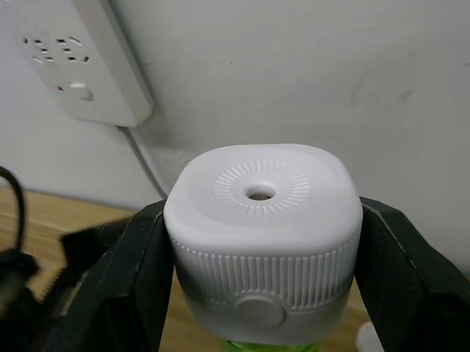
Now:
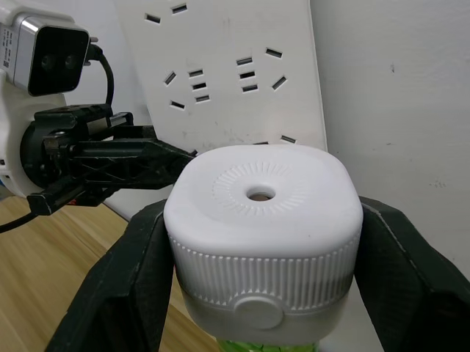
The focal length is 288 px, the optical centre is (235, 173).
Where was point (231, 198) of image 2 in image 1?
moved
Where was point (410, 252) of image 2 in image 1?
on the gripper
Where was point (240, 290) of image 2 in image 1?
moved
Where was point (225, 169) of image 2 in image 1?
moved
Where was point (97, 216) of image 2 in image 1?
[49, 209]
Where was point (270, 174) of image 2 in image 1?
moved
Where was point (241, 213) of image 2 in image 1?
moved
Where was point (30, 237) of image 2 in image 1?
out of view
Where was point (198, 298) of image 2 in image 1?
on the gripper
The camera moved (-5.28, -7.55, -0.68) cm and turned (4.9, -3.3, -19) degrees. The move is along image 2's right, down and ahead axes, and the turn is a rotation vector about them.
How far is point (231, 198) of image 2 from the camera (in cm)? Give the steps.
Same point in image 1: it moved, so can't triangulate
Estimated depth: about 8.3 cm
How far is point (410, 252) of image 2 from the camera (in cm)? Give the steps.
Same point in image 1: it moves with the camera, so can't triangulate
Estimated depth: about 6.3 cm
